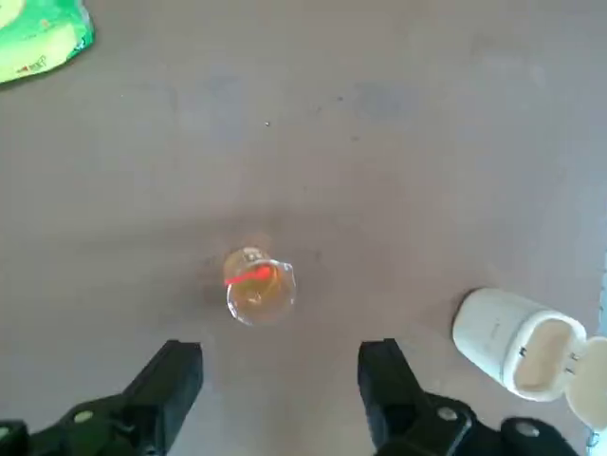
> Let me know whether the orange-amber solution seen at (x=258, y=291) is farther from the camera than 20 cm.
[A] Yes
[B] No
A
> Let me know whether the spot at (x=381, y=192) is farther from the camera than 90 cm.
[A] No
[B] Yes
A
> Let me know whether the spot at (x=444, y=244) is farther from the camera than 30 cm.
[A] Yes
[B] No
A
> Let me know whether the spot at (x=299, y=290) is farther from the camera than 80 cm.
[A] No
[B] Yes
A
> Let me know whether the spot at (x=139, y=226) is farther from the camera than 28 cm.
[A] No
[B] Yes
B
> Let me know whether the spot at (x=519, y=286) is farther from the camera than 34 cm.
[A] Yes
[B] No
A
